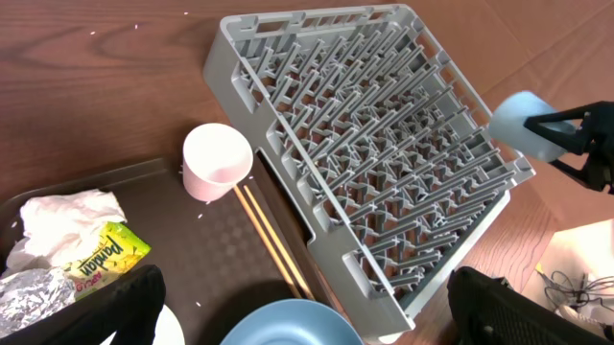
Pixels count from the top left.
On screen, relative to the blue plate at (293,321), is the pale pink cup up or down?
up
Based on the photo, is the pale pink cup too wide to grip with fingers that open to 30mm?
yes
